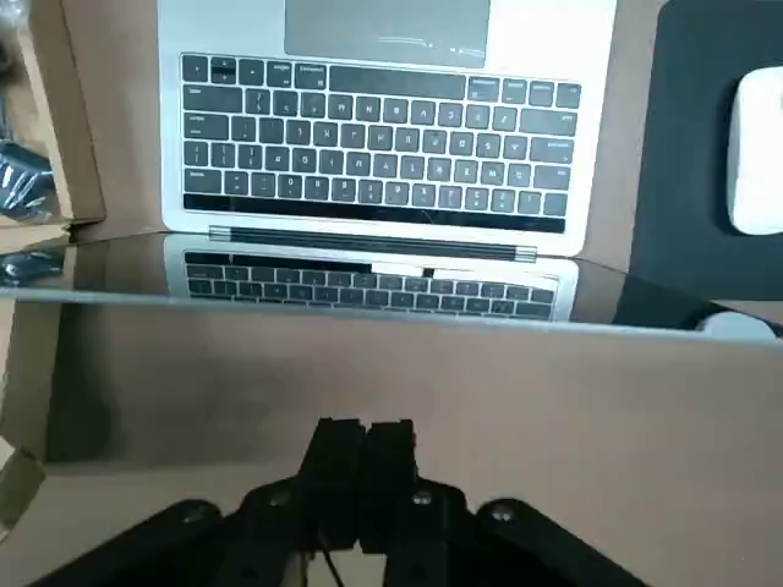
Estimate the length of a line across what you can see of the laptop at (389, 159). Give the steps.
Physical size ≈ 30.5 cm
Endpoints: (162, 159), (595, 159)
Apparent size = 595 - 162 = 433 px
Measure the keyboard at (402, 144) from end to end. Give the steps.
Physical size ≈ 27.3 cm
Endpoints: (183, 131), (572, 155)
Apparent size = √((572 - 183)² + (155 - 131)²) = 390 px
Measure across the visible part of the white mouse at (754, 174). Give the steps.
Physical size ≈ 10.9 cm
Endpoints: (754, 71), (754, 234)
Apparent size = 234 - 71 = 163 px
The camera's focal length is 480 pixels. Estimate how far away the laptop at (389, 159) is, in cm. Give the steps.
Depth = focal length × physical size / apparent size = 480 × 30.5 / 433 = 33.8 cm
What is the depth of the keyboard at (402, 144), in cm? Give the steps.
Depth = focal length × physical size / apparent size = 480 × 27.3 / 390 = 33.6 cm
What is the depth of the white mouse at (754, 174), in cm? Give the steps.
Depth = focal length × physical size / apparent size = 480 × 10.9 / 163 = 32.1 cm
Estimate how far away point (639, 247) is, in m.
0.35
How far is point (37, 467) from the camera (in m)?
0.26
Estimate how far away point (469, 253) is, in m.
0.34
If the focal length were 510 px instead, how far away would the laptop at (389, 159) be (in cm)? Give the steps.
Depth = focal length × physical size / apparent size = 510 × 30.5 / 433 = 35.9 cm
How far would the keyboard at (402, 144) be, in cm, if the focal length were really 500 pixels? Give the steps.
Depth = focal length × physical size / apparent size = 500 × 27.3 / 390 = 35.0 cm
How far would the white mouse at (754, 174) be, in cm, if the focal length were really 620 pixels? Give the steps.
Depth = focal length × physical size / apparent size = 620 × 10.9 / 163 = 41.5 cm
